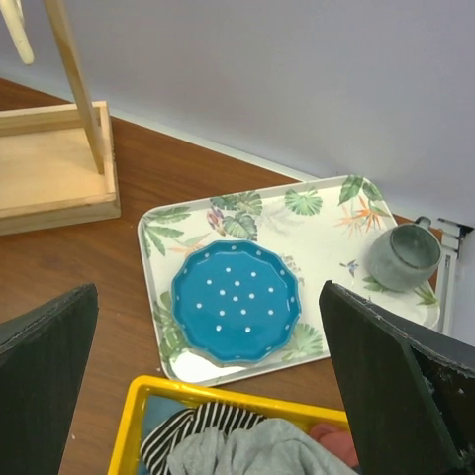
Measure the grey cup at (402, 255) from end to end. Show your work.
Physical span ≈ 9.4 cm
Opposite edges: (392, 229), (415, 286)
Span in pixels = sqrt((415 - 392)^2 + (286 - 229)^2) = 61 px
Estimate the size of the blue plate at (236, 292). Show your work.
Physical span ≈ 19.2 cm
Opposite edges: (172, 304), (299, 299)
Span in pixels = sqrt((299 - 172)^2 + (304 - 299)^2) = 127 px
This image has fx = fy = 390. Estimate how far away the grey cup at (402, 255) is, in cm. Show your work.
Distance from the camera = focal length * physical span / span in pixels = 390 * 9.4 / 61 = 60.1 cm
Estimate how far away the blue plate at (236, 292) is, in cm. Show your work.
Distance from the camera = focal length * physical span / span in pixels = 390 * 19.2 / 127 = 59.0 cm
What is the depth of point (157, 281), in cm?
62.2
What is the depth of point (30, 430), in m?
0.094
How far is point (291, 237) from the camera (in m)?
0.675
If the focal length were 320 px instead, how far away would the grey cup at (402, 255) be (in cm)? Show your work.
Distance from the camera = focal length * physical span / span in pixels = 320 * 9.4 / 61 = 49.3 cm
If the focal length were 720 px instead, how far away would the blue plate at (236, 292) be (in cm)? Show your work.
Distance from the camera = focal length * physical span / span in pixels = 720 * 19.2 / 127 = 108.9 cm
